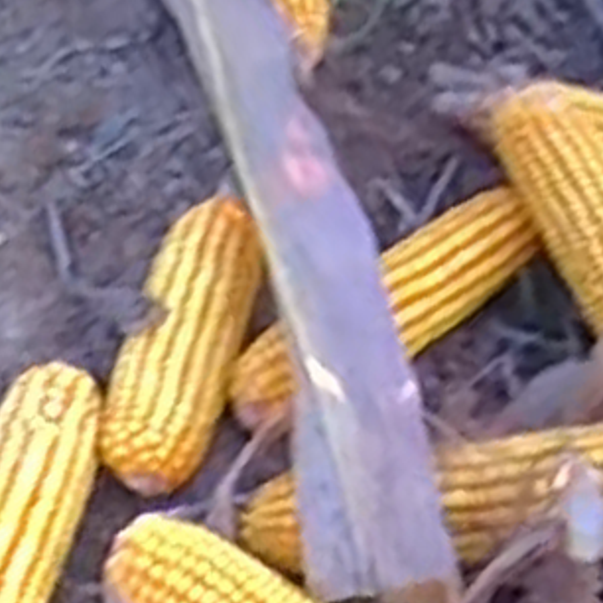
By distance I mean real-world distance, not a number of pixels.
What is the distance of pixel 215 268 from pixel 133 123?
0.158 m

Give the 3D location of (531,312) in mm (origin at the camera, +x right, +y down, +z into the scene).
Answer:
(111, 5, 713)

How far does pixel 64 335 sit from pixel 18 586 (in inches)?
6.51

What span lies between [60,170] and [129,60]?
0.090 meters

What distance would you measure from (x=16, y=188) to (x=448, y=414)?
280 mm

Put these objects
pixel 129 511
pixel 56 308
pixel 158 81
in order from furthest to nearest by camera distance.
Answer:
1. pixel 158 81
2. pixel 56 308
3. pixel 129 511

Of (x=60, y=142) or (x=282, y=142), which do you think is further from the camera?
(x=60, y=142)

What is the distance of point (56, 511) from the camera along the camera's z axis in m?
0.618

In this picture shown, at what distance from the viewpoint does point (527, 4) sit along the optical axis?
0.848 metres

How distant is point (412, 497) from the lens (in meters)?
0.606

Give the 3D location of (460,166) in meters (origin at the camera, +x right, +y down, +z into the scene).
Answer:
(0.082, -0.070, 0.767)

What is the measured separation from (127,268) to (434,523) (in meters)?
0.217

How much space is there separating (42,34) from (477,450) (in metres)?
0.390

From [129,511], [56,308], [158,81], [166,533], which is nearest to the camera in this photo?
[166,533]

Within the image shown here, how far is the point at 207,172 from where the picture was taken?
0.774m

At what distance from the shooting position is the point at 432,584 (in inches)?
23.56

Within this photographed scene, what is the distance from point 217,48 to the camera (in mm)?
766

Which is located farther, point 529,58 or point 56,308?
point 529,58

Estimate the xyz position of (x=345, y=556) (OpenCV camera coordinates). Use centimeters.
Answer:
(1.8, 10.6, 59.8)

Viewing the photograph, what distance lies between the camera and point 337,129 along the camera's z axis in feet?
2.682

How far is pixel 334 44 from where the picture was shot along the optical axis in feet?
2.829

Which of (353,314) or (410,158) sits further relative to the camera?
(410,158)

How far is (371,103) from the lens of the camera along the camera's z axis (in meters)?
0.819
